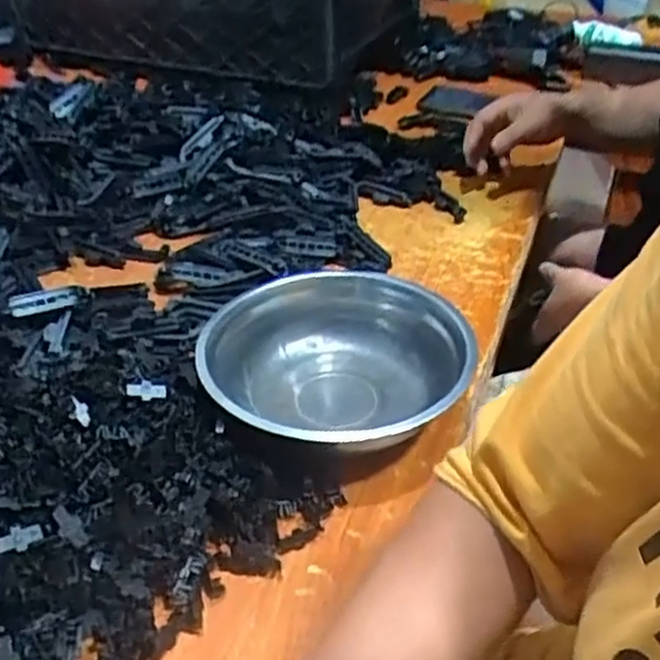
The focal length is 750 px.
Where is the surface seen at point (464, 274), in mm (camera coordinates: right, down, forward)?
(137, -56, 770)

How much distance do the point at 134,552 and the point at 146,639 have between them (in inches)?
2.14

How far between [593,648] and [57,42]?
1361 mm

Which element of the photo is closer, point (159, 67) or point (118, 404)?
point (118, 404)

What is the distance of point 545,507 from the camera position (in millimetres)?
329

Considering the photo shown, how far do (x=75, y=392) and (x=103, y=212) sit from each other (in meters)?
0.325

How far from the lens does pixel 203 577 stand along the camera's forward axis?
18.18 inches

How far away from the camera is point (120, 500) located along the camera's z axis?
468mm

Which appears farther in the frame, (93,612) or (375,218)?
(375,218)

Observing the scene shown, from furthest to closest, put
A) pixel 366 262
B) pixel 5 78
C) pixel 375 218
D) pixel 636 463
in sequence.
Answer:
pixel 5 78 → pixel 375 218 → pixel 366 262 → pixel 636 463

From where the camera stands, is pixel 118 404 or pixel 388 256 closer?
pixel 118 404

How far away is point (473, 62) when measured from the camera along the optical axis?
135.0 cm

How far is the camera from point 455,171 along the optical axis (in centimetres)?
95.5

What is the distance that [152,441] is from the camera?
504 millimetres

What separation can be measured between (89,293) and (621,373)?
1.656 ft

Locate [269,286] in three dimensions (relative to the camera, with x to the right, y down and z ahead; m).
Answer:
(-0.051, -0.037, 0.640)

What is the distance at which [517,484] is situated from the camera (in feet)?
1.106

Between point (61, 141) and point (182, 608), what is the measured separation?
23.32 inches

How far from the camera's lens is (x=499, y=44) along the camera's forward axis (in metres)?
1.386

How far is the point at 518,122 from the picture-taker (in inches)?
35.03

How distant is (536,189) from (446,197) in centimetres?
11.9

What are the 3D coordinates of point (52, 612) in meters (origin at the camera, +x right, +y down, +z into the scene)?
(-0.156, 0.159, 0.420)

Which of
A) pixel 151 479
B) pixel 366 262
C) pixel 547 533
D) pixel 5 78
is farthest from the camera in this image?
pixel 5 78
